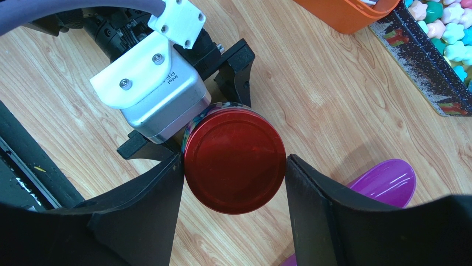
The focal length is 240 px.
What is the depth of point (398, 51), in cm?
27.9
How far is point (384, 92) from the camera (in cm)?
29.8
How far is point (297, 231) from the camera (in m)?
0.12
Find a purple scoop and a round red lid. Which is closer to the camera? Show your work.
Purple scoop: pixel (382, 180), depth ≈ 25.8 cm
Round red lid: pixel (236, 161), depth ≈ 14.0 cm
Compare the depths: 14.0 < 25.8
Answer: round red lid
